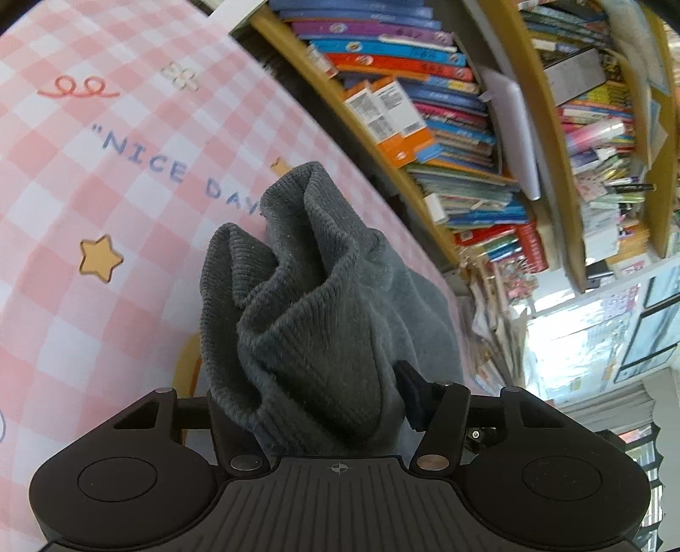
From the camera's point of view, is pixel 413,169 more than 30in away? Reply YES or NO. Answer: NO
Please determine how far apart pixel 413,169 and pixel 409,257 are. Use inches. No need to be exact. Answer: ~7in
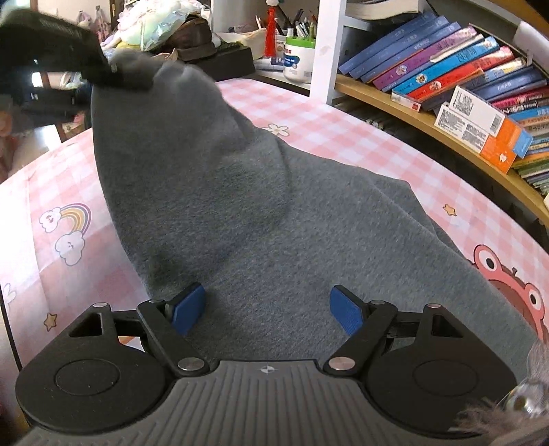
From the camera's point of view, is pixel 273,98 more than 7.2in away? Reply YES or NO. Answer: YES
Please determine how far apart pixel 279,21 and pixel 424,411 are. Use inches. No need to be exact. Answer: ~31in
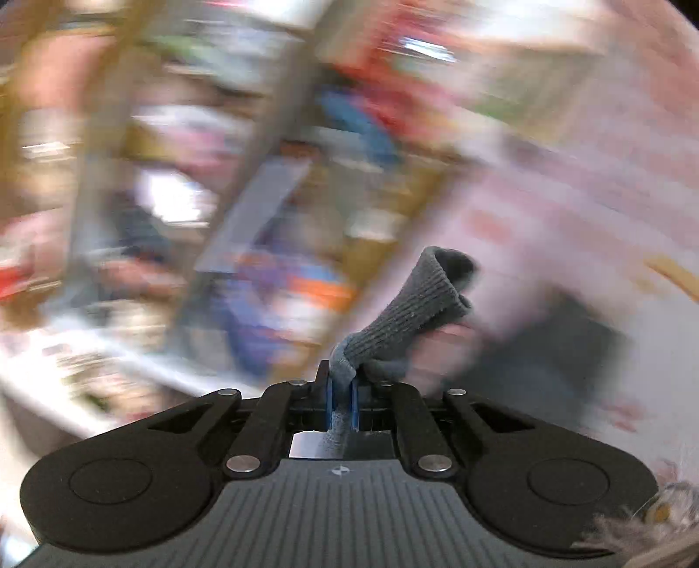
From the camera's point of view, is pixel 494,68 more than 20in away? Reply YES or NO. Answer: NO
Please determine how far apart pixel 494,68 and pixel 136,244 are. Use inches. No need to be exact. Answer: ~25in
